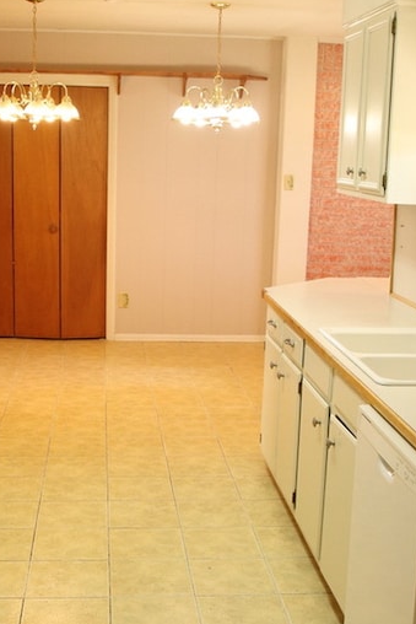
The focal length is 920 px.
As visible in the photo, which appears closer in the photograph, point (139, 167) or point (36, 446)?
point (36, 446)

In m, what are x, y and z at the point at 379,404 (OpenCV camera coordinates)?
(0.49, 0.27, 2.64)

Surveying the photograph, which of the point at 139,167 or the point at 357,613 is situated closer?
the point at 357,613

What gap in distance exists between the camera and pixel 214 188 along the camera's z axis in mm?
7614

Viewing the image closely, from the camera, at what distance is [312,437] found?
357cm

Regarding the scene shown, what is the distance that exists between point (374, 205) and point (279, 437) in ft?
12.9

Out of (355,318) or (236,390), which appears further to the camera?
(236,390)

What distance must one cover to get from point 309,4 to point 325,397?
10.9 feet

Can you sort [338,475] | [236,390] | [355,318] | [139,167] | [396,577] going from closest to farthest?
[396,577], [338,475], [355,318], [236,390], [139,167]

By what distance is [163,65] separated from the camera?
7.49 meters

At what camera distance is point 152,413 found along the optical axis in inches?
225

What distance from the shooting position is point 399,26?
3702mm

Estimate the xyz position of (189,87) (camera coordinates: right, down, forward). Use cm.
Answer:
(-15, -174, 729)

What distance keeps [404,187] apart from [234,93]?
2.77 meters

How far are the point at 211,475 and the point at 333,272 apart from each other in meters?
3.43

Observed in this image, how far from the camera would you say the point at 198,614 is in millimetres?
3209

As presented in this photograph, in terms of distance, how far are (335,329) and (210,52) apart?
4.41 metres

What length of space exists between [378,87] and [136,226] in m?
3.93

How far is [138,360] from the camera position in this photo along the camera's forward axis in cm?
711

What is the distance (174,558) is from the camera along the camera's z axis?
3.67 m

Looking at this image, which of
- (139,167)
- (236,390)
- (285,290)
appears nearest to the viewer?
(285,290)

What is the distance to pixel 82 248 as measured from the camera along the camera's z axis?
7631 millimetres

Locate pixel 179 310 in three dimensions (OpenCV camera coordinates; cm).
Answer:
(-24, -1, 779)
